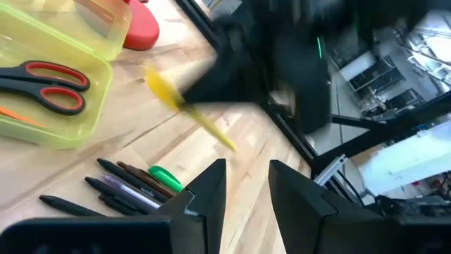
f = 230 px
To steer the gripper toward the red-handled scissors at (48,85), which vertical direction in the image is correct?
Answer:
up
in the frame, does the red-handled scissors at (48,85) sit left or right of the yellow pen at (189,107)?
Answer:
left
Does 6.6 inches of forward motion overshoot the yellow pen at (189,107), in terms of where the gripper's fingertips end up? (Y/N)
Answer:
Y
